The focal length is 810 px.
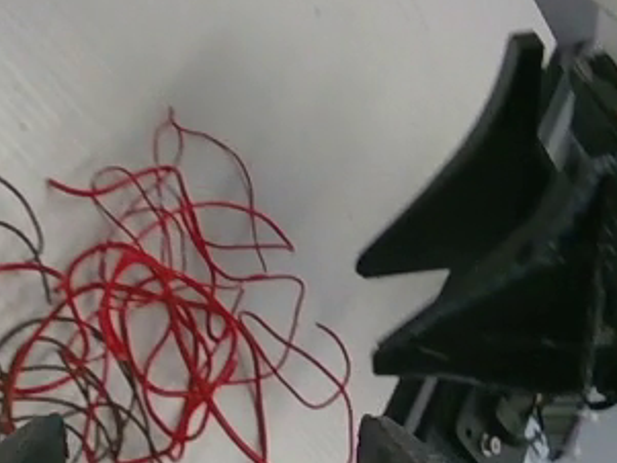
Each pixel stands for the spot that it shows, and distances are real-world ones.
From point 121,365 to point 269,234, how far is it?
12.1cm

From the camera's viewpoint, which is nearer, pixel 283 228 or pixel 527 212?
pixel 527 212

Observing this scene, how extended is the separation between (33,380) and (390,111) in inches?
11.65

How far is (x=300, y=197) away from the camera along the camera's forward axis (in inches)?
17.90

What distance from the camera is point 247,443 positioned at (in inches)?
15.67

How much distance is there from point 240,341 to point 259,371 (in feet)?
0.065

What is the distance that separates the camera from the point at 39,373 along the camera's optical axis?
12.67 inches

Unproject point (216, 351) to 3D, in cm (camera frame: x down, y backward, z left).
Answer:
(5.9, -39.3, 4.6)

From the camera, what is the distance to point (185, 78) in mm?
409

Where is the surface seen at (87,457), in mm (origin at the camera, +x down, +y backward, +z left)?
(96, -328, 95)

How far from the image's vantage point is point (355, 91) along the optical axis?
19.83 inches

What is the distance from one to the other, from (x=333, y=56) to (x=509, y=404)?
259mm

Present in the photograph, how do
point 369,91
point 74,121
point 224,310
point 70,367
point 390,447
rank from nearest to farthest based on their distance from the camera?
point 390,447, point 70,367, point 74,121, point 224,310, point 369,91

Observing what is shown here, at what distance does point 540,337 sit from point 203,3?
24.1 cm

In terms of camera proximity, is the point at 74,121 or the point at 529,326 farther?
the point at 74,121

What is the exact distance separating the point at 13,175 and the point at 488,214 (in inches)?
8.10

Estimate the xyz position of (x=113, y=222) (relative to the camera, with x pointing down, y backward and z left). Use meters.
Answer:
(-0.004, -0.364, 0.089)

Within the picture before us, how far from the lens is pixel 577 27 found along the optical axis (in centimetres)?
74.2

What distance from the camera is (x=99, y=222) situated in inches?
14.10

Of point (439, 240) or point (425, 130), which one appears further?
point (425, 130)

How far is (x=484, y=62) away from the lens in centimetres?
61.5

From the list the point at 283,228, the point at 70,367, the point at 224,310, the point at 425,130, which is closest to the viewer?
the point at 70,367

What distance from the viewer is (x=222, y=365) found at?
0.392 metres
